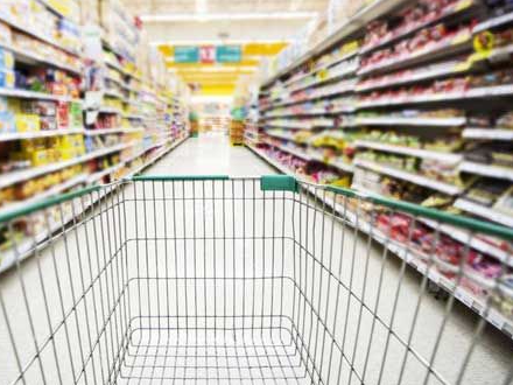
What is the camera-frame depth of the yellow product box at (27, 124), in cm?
291.4
